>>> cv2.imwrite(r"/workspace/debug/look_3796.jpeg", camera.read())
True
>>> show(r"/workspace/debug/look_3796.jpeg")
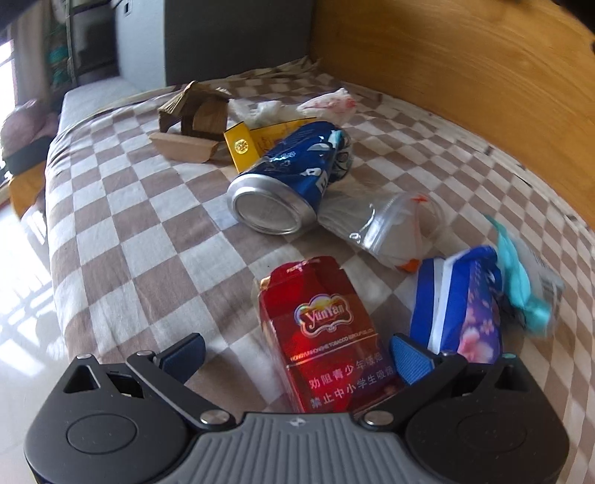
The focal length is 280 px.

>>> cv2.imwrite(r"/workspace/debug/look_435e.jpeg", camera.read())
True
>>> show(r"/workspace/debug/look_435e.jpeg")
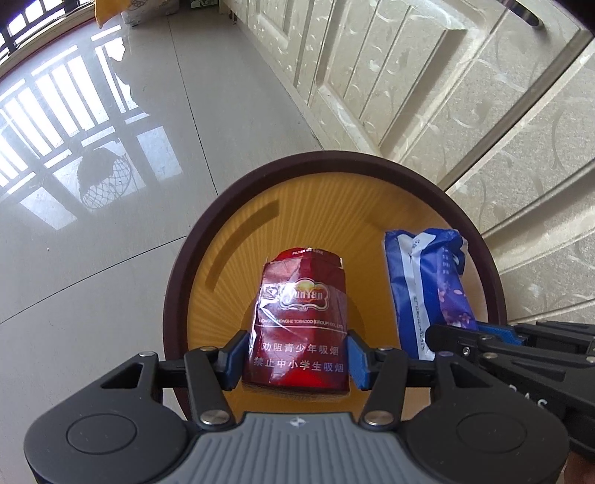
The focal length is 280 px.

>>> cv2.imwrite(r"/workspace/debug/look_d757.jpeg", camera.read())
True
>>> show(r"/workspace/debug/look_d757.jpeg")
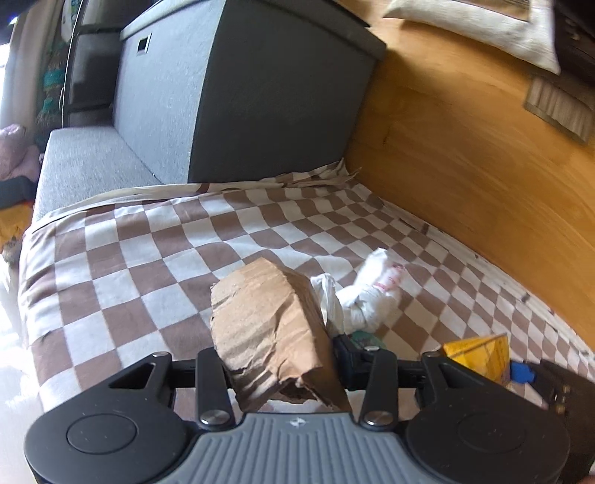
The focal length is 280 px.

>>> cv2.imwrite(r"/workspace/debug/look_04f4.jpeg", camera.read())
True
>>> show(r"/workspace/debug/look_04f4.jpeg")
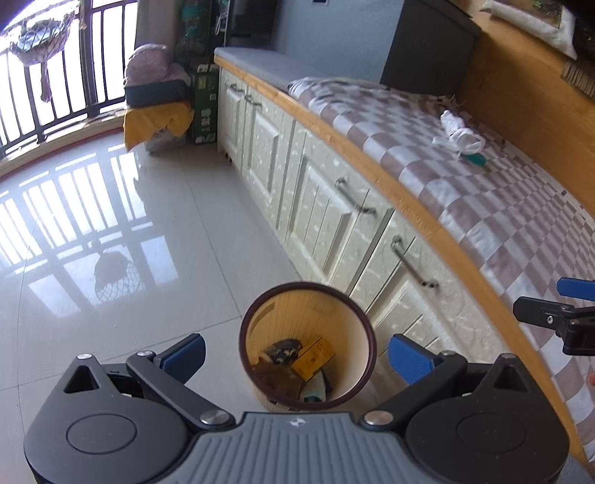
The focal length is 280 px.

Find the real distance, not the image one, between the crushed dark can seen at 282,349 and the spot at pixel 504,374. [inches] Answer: Just about 24 inches.
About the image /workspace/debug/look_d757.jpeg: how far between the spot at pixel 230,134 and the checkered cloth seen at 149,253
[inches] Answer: Around 8 inches, point to point.
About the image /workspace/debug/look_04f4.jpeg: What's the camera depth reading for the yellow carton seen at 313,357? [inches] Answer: Its depth is about 25 inches.
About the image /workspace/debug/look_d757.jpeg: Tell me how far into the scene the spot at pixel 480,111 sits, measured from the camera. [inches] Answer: Close to 14 inches.
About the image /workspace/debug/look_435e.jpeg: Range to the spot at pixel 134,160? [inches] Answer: It's roughly 18 inches from the lens.
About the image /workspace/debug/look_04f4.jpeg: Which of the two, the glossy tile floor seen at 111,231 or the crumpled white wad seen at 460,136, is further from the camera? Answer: The glossy tile floor is further.
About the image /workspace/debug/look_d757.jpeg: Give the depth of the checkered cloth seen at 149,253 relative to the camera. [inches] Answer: Roughly 10 inches from the viewpoint.
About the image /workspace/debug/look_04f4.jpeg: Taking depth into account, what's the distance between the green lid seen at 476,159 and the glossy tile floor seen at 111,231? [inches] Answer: Close to 45 inches.
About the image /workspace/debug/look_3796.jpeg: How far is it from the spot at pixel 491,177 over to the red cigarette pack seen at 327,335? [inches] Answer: approx 15 inches
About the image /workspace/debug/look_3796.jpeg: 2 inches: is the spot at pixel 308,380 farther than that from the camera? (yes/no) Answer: Yes
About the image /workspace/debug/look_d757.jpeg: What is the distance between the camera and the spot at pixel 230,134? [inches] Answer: 14 inches from the camera.
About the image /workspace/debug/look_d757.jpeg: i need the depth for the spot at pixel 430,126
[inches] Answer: The spot at pixel 430,126 sits about 17 inches away.
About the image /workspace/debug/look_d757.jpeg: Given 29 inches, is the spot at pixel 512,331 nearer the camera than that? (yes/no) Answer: Yes
